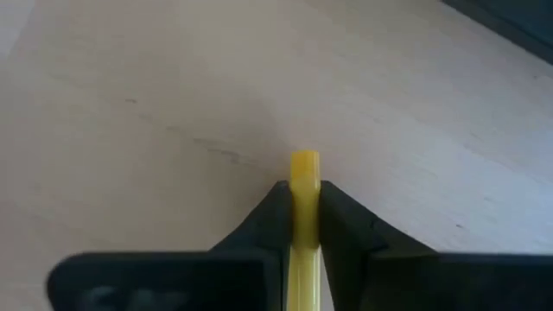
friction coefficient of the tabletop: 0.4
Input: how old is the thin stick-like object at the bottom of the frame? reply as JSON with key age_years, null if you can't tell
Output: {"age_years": null}
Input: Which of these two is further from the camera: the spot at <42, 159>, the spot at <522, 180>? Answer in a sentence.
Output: Between the spot at <522, 180> and the spot at <42, 159>, the one that lies farther from the camera is the spot at <522, 180>.
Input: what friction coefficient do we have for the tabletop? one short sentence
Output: The tabletop's friction coefficient is given as 0.4.
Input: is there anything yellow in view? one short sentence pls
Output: Yes, there's something yellow in view.
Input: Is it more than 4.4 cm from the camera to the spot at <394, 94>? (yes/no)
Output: yes
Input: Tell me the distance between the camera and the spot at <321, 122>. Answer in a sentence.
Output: The distance between the lens and the spot at <321, 122> is 9.8 cm.
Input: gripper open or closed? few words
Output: closed, or nearly so
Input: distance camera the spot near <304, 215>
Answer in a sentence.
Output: Looking through the camera, the spot near <304, 215> is about 9.1 cm away.
